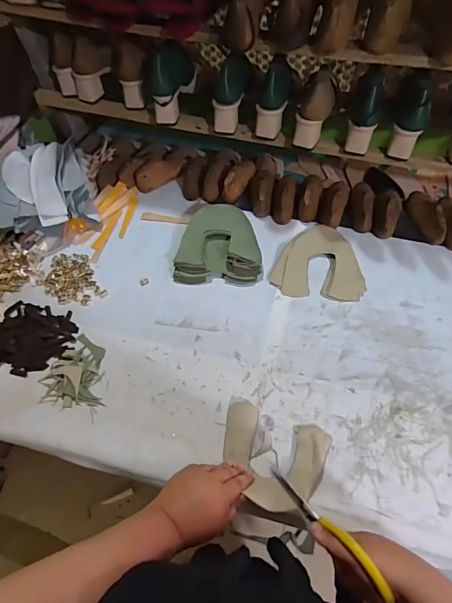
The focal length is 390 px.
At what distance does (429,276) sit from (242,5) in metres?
0.583

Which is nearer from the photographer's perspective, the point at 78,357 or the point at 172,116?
the point at 78,357

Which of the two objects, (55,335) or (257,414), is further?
(55,335)

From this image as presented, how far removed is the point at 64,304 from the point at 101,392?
21.1cm

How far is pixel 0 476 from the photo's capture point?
1338 mm

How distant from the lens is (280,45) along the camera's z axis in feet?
2.163

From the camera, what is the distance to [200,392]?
26.11 inches

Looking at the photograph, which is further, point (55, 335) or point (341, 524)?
point (55, 335)

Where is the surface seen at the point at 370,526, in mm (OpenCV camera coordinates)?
(197, 307, 536)

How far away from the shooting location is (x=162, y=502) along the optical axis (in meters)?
0.484

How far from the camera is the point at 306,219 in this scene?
849mm

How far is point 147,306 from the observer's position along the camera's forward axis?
76.2 cm

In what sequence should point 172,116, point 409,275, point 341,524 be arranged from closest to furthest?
point 341,524, point 409,275, point 172,116

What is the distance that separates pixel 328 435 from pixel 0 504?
4.016 feet

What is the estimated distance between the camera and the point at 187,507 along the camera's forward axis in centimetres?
47.8

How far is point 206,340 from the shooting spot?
2.340 ft

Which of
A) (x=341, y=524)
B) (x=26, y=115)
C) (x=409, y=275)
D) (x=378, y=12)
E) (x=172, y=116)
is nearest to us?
(x=341, y=524)

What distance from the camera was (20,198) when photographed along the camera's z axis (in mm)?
843

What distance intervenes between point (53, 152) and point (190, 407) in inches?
24.03

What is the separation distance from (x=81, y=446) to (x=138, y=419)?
95 mm

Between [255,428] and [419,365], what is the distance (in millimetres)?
301

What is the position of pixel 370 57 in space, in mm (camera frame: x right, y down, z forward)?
(238, -403, 650)

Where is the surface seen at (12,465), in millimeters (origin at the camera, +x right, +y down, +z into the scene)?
(-739, 566, 1356)
